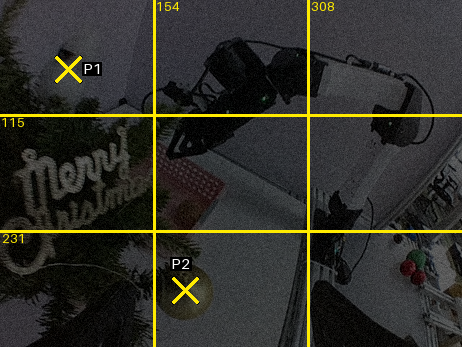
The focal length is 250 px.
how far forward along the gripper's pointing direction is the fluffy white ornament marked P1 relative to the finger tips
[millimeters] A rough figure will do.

Still 71 mm.

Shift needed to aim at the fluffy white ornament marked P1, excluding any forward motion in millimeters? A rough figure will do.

Move 93 mm to the left and 91 mm up.

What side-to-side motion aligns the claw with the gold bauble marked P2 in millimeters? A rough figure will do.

34 mm to the left, roughly.

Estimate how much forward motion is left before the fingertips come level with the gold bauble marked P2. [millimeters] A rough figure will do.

71 mm along the approach axis.

